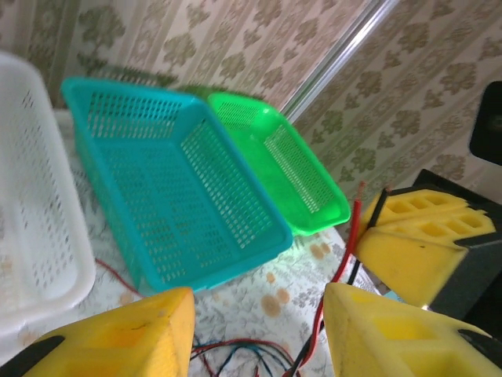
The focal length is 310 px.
Under 20 inches from my fingertips to the white basket at (48, 269)? Answer in JSON.
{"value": true}

